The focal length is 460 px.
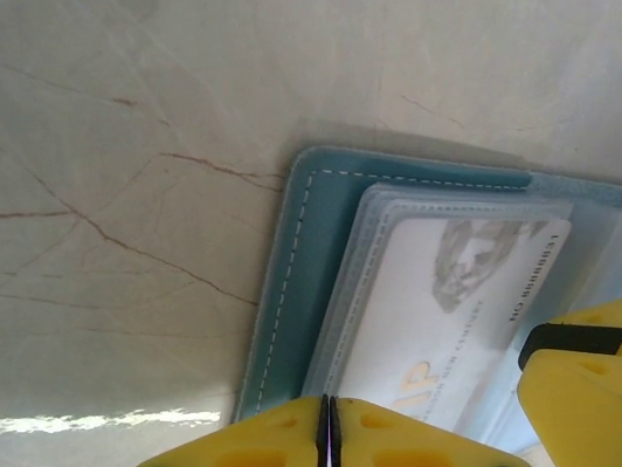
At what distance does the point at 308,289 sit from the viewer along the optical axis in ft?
0.286

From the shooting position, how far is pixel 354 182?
0.268ft

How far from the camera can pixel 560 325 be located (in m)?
0.115

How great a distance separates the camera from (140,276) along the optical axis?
75 millimetres

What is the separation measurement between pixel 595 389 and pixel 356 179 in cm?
6.6

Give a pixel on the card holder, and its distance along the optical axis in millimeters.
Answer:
(310,269), 85 millimeters

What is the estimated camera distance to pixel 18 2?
0.173 ft

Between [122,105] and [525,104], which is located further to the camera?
[525,104]

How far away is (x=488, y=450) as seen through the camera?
65mm

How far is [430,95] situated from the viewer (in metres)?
0.083

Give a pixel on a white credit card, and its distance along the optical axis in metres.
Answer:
(450, 304), 0.099 metres

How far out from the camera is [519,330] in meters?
0.120

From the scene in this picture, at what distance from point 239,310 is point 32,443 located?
4.3 centimetres

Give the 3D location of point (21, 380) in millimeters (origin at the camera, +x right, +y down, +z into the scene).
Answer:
(-47, 24, 75)

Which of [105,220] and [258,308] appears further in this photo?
[258,308]

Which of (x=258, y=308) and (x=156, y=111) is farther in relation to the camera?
(x=258, y=308)

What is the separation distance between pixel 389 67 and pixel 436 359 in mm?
67

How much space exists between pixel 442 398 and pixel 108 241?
9.1cm

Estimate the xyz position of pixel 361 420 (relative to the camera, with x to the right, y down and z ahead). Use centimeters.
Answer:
(0.9, 3.2, 7.6)
